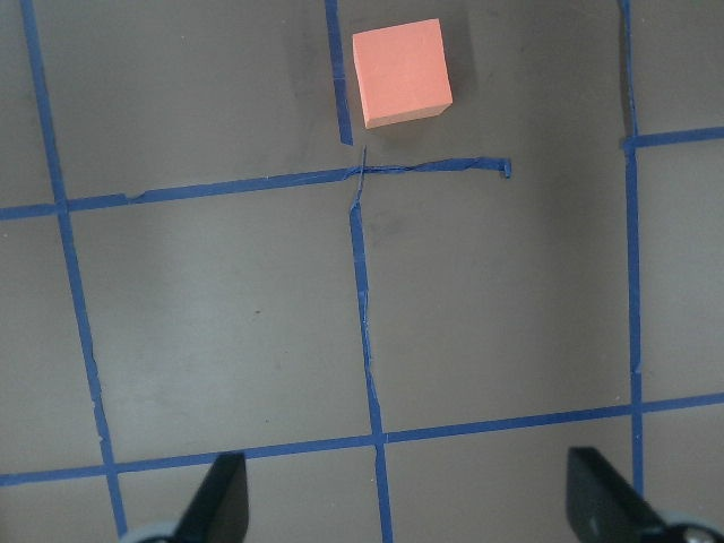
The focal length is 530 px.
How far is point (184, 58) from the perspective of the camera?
41.8cm

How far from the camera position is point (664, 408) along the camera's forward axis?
474 mm

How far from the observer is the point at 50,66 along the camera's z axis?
416 mm

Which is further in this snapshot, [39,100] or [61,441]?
[61,441]

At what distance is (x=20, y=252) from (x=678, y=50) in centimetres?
56.8

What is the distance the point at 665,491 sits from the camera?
48.7 cm

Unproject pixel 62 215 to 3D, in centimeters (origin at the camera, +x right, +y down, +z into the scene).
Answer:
(-25.0, -4.8, 43.5)

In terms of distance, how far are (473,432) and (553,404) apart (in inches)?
3.00

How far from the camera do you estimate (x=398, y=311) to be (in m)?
0.455

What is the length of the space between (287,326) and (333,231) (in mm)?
91

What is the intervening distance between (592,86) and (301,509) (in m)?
0.446

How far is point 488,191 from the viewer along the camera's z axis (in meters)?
0.441

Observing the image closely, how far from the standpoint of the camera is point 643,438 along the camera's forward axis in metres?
0.478

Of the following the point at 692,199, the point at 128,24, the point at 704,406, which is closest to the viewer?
the point at 128,24

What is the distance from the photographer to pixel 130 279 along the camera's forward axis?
445 millimetres

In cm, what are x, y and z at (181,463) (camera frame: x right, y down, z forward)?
(-16.4, 17.1, 47.2)

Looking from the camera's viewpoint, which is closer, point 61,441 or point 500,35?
point 500,35

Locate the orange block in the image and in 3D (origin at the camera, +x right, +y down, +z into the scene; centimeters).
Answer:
(402,74), at (2.7, -14.0, 36.7)
